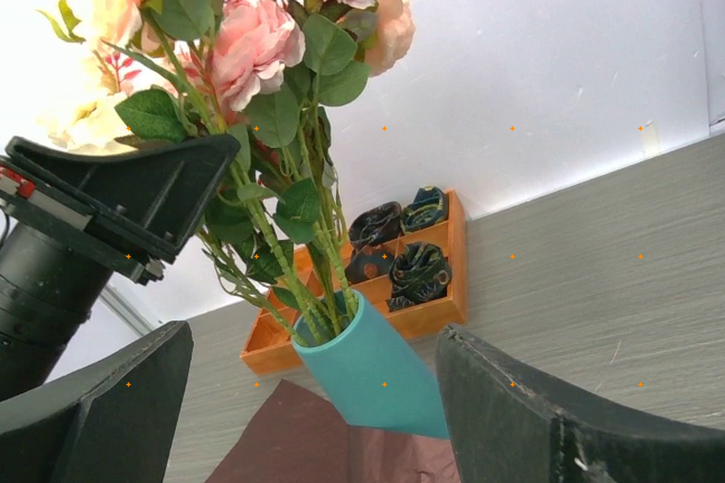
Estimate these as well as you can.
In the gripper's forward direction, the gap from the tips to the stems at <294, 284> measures 5in.
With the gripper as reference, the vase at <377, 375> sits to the right.
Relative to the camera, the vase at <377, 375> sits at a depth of 15in.
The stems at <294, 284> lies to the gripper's left.
